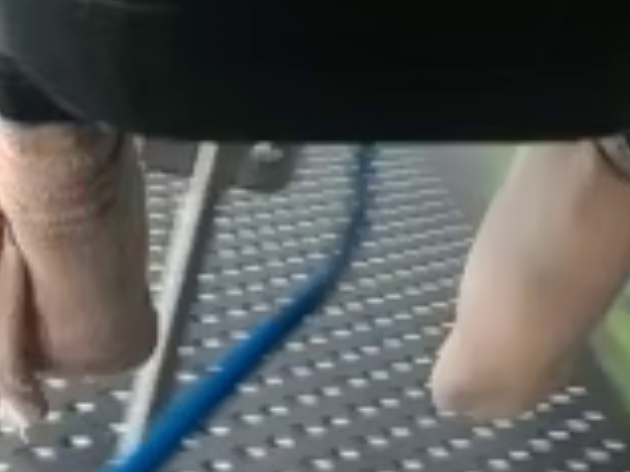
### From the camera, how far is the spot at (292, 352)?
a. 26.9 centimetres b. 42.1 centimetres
b.

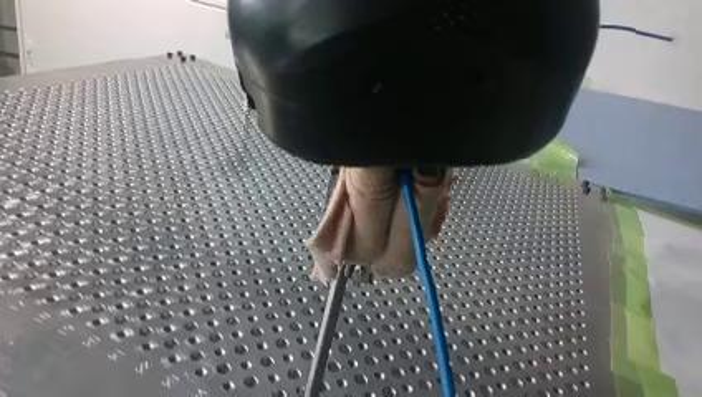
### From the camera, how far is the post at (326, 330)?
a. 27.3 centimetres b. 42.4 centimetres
a.

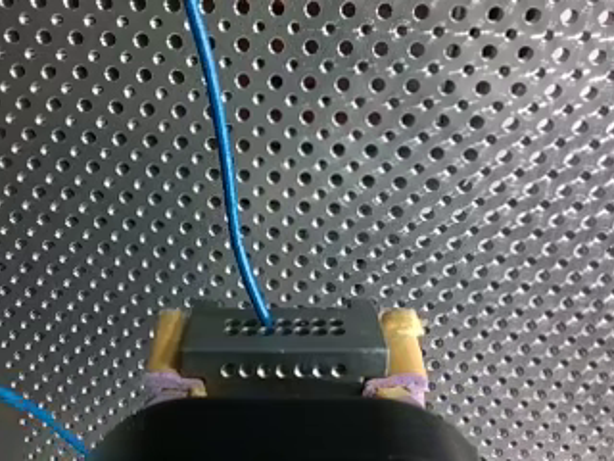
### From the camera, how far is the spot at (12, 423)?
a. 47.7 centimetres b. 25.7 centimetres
a.

